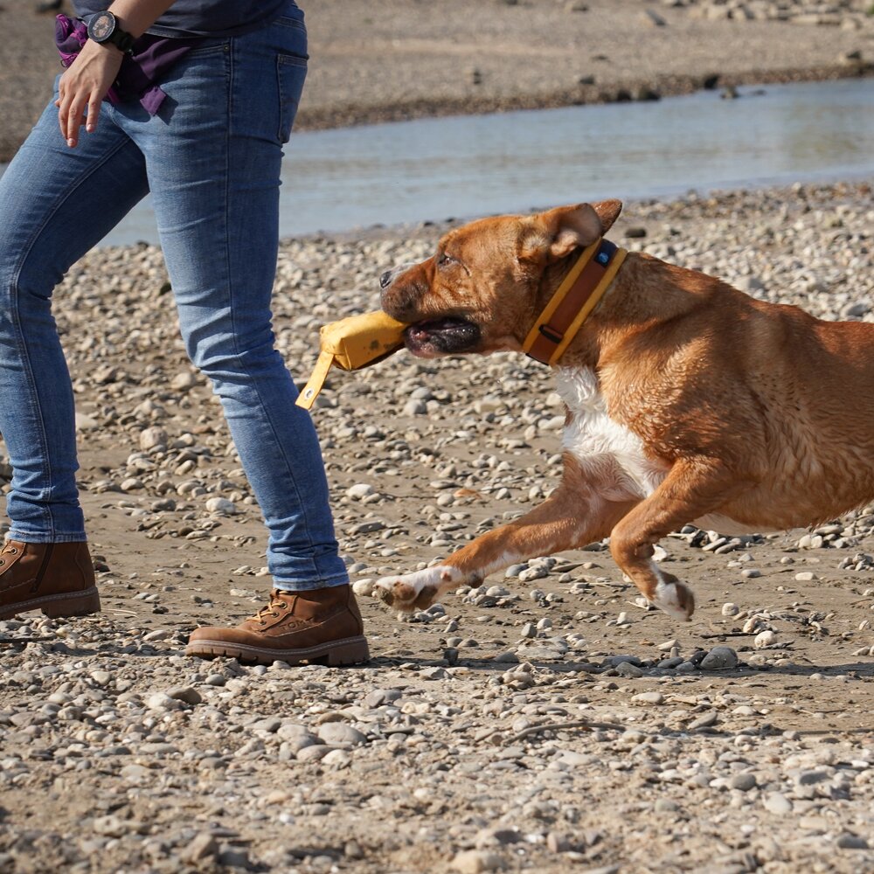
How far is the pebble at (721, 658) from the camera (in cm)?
960.9
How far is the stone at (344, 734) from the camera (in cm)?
775.8
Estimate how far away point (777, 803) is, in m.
6.781
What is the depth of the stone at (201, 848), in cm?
614.5
